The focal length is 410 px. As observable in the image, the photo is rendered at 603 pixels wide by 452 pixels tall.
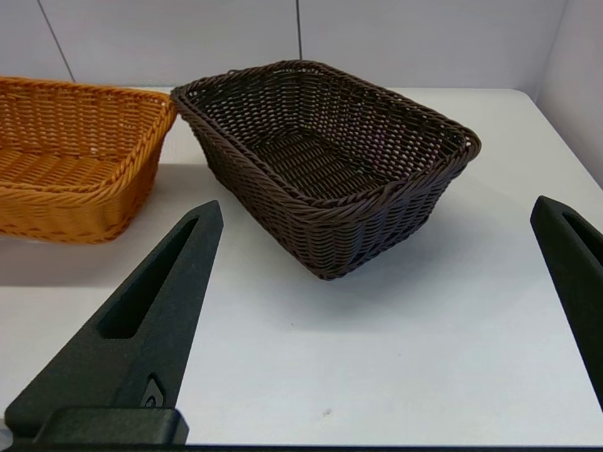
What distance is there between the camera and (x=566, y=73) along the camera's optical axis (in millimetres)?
571

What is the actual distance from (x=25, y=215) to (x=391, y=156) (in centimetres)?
35.3

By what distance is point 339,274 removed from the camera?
0.344 m

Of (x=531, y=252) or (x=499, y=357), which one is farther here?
(x=531, y=252)

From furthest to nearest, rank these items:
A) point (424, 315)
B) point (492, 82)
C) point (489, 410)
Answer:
point (492, 82) → point (424, 315) → point (489, 410)

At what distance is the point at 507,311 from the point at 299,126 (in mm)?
357

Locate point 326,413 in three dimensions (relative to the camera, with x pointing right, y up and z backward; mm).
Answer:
(16, -119, -256)

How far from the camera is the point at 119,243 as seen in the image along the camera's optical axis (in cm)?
41.6

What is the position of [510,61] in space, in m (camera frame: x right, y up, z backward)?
(0.343, 0.270, -0.635)

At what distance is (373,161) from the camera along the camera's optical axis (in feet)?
1.516

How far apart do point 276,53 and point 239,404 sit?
22.57 inches

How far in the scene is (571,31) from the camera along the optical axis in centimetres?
55.6

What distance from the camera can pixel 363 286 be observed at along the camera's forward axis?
34.0 cm

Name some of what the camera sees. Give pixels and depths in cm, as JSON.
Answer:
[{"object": "dark basket", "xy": [325, 157], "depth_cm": 50.2}]

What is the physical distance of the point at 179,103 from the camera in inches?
16.79

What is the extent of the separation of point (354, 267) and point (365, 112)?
19.9 centimetres

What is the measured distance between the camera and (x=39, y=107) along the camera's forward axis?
511mm

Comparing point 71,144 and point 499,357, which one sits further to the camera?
point 71,144
